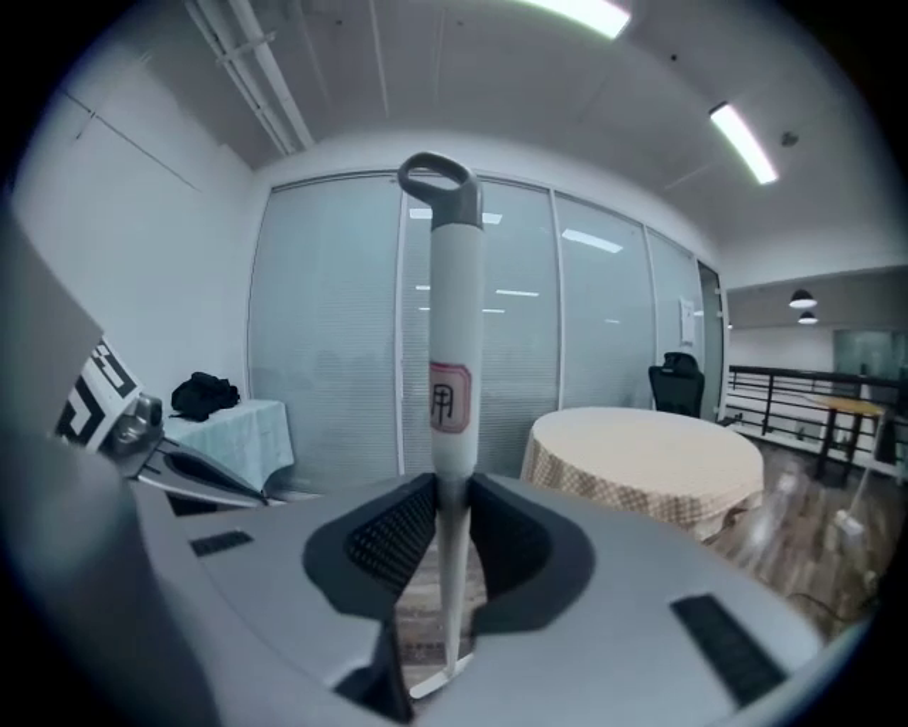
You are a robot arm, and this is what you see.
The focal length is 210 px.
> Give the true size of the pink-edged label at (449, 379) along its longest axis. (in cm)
3.0cm
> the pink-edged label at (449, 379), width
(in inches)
0.7in
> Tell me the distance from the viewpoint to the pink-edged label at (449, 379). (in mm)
88mm
